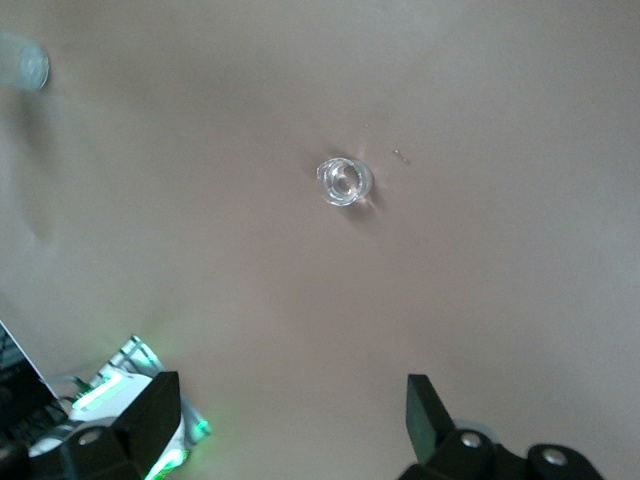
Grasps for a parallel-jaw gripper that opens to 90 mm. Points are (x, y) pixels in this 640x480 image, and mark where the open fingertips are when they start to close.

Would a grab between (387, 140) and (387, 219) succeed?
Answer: No

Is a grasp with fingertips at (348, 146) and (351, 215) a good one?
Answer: Yes

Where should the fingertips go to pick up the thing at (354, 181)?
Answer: [[344, 150], [350, 211]]

